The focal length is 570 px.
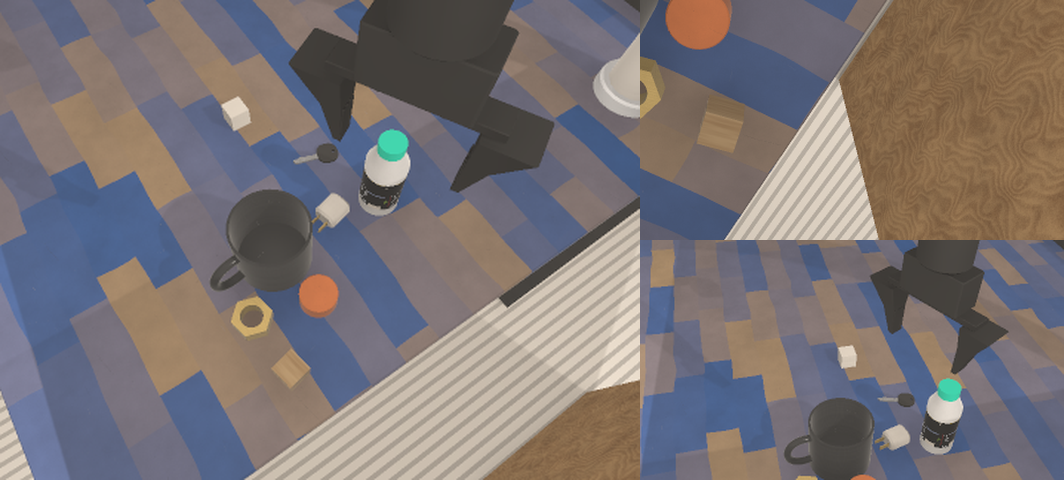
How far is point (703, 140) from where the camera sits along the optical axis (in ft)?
1.307

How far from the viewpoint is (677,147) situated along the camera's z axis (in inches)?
16.91

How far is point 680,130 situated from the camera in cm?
42.3

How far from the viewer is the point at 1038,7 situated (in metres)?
0.865

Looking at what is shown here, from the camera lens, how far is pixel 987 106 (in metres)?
0.862

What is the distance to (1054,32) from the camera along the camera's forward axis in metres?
0.808

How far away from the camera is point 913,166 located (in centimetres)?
96.3
